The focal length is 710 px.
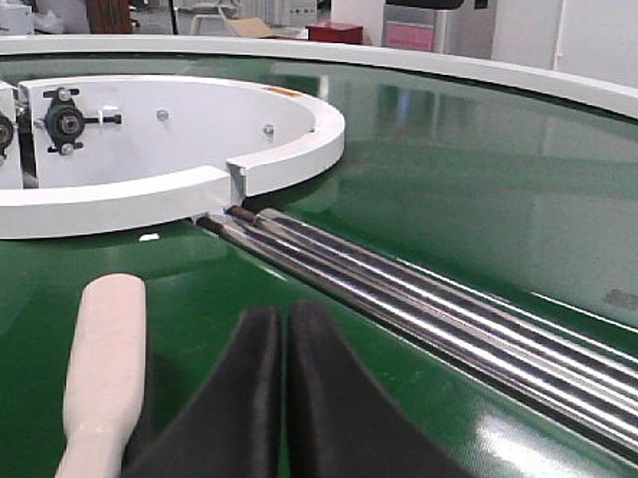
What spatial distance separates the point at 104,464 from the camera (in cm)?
27.3

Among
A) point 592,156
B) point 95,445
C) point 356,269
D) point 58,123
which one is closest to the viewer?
point 95,445

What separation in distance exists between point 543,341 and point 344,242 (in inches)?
7.84

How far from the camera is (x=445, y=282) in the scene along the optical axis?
577 millimetres

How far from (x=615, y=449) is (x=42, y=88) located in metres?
0.936

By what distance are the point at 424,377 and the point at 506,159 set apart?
1.696 feet

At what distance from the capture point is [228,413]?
84 mm

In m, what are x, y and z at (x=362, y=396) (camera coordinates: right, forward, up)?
(0.005, 0.089, -0.019)

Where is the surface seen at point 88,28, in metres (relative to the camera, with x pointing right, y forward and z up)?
(-0.665, 1.989, 0.610)

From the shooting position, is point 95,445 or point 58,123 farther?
point 58,123

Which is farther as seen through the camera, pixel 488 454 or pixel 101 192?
pixel 101 192

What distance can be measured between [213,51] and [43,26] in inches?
29.22

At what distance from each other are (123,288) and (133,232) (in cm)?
22.6

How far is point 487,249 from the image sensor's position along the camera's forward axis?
639 mm

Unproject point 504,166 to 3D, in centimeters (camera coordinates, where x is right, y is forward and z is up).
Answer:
(22.4, 87.1, 8.9)

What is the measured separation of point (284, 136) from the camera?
3.359 ft

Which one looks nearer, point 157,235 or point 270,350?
point 270,350

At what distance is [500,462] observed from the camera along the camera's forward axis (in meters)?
0.385

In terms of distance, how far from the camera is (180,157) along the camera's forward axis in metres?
1.139

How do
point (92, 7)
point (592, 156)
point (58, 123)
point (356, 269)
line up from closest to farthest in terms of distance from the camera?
point (356, 269), point (592, 156), point (58, 123), point (92, 7)

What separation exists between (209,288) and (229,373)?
1.508ft

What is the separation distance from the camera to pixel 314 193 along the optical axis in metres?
0.761

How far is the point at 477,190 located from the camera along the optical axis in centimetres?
78.5
